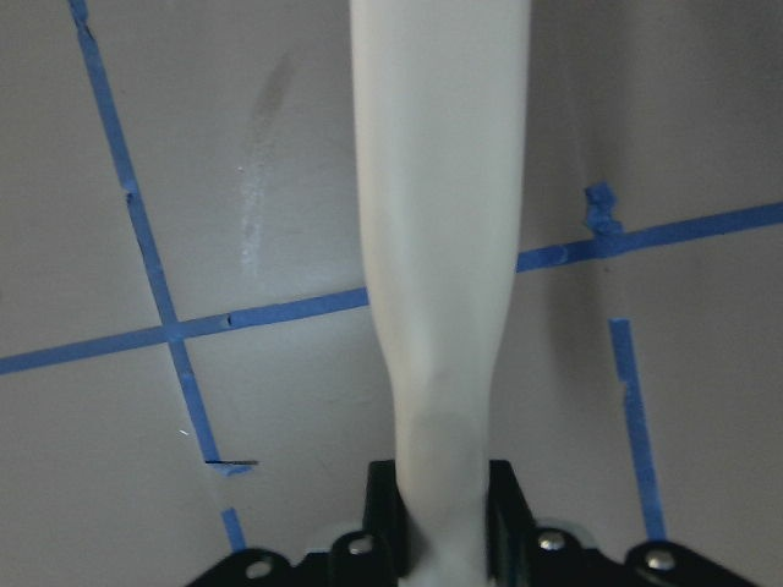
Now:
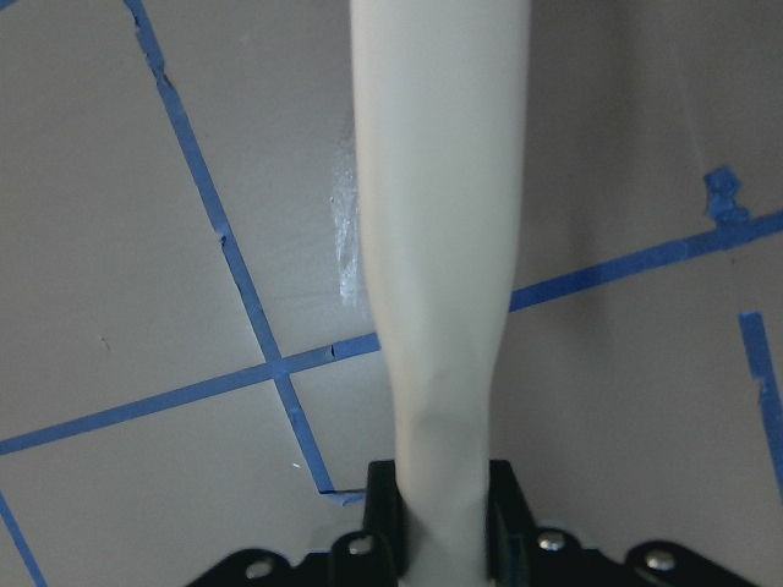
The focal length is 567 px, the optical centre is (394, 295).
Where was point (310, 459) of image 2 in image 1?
[196, 426]
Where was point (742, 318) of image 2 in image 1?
[612, 323]
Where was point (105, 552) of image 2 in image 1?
out of view
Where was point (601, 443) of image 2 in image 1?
hidden
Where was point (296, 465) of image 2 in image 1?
[184, 432]
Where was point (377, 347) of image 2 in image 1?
[273, 320]
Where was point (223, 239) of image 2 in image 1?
[129, 196]
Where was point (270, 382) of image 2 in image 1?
[164, 345]
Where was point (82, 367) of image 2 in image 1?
out of view
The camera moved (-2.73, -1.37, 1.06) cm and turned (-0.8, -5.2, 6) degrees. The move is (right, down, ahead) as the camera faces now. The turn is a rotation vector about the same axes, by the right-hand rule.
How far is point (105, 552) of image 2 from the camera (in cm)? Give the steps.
In image 1: out of view, so can't triangulate
Estimated depth ≈ 38.2 cm
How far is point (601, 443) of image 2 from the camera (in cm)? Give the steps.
In image 1: hidden, so can't triangulate
Estimated depth ≈ 29.4 cm
